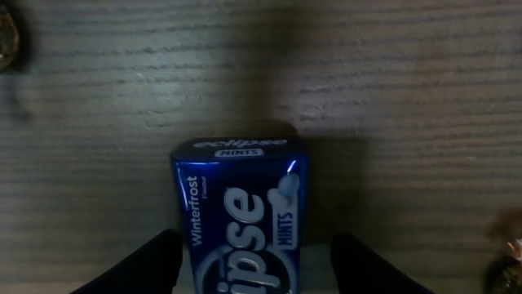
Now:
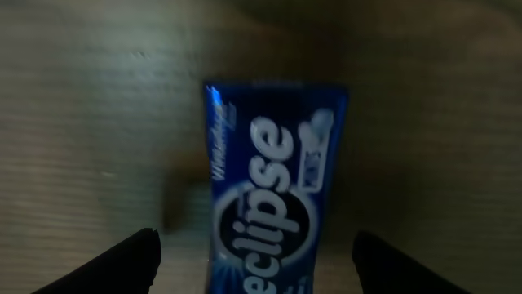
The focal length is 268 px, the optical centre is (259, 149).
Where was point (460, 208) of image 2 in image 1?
out of view
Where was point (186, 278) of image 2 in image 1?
[493, 72]
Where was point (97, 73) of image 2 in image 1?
out of view
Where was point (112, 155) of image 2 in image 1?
out of view
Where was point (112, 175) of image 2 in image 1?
out of view
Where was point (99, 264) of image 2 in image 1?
on the gripper
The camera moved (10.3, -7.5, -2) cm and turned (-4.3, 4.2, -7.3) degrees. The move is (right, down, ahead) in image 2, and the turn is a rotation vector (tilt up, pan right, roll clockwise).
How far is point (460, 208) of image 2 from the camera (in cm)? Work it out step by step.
Same point in image 1: out of view, so can't triangulate
Depth ≈ 10.7 cm
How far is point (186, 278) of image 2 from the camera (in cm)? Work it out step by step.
Same point in image 1: (493, 72)
Lens distortion: small
Without the rotation = (493, 72) rotated by (4.3, -4.2, 7.3) degrees = (473, 83)
Disparity in x = 473 - 186 = 287 px
Pixels from centre = 473 - 259 = 214 px
Depth = (focal length · move right - pixels from centre · move ahead) / disparity = (268 · 10.3 - 214 · (-2)) / 287 = (2760.4 - (-428)) / 287 = 3188.4 / 287 = 11.1 cm
